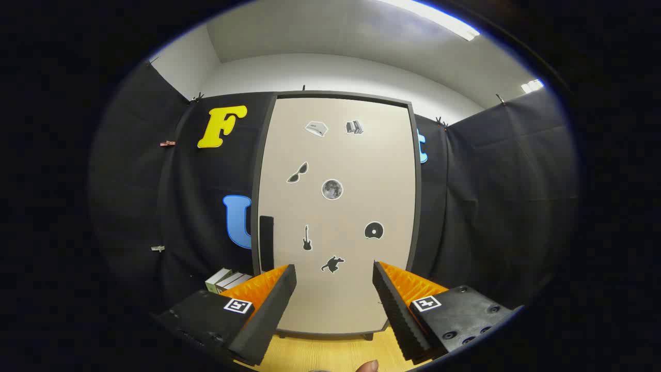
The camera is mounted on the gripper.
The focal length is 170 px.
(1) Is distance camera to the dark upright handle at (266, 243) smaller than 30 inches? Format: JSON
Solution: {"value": true}
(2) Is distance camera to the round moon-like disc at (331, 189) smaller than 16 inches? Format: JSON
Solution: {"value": true}
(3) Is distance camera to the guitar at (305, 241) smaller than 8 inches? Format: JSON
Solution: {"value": false}
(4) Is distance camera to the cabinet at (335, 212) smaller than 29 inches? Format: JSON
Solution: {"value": true}
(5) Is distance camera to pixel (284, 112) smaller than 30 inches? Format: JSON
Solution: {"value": true}
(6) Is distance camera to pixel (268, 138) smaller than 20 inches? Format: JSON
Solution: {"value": true}
